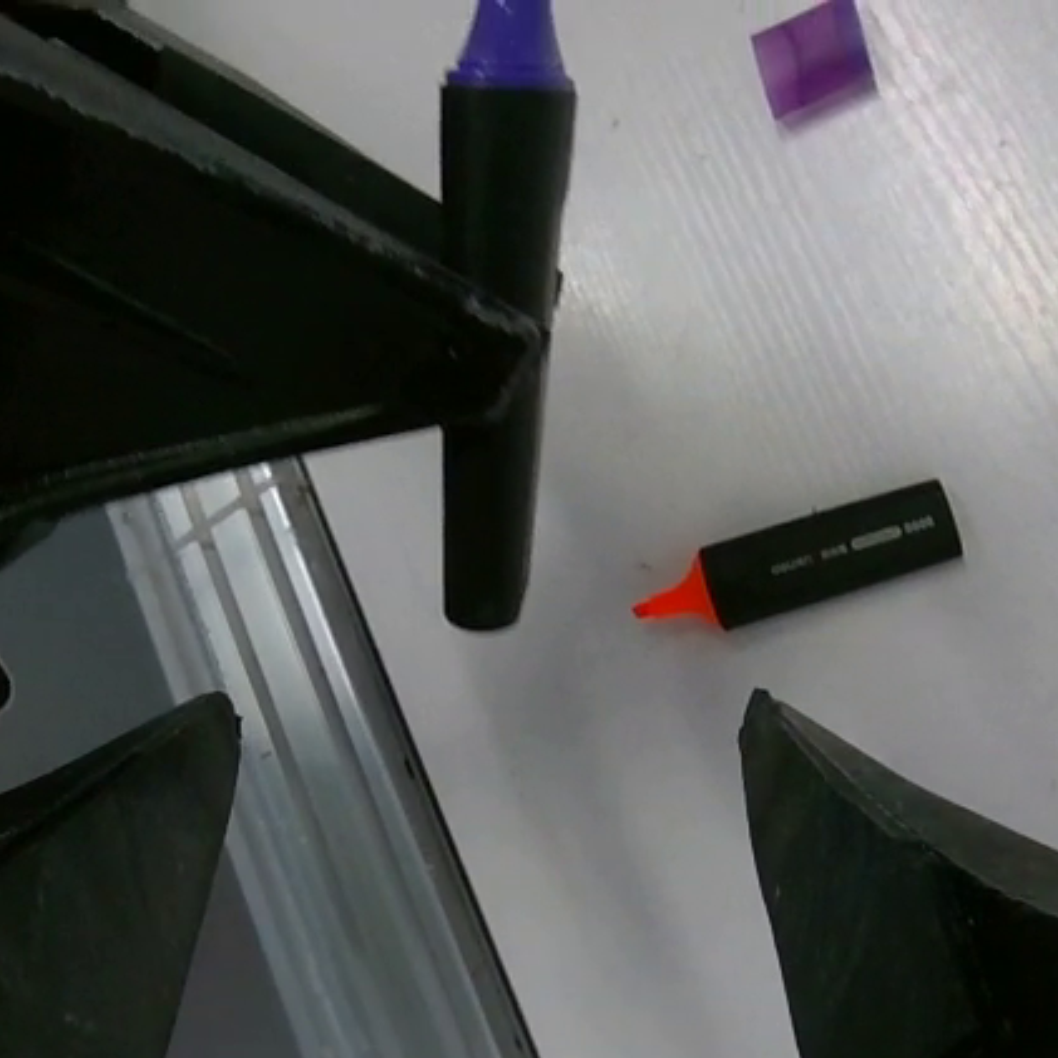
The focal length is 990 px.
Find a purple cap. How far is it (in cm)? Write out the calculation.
Position in the image: (815, 51)
Opposite edges: (762, 78), (862, 39)
Apparent size = √((862 − 762)² + (78 − 39)²) = 107 px
True size ≈ 3.0 cm
Depth = focal length × true size / apparent size = 990 × 3.0 / 107 = 27.8 cm
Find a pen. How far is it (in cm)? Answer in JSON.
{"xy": [508, 101], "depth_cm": 11.4}
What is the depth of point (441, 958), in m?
0.37
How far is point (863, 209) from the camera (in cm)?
29.6
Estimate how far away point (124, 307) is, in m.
0.12
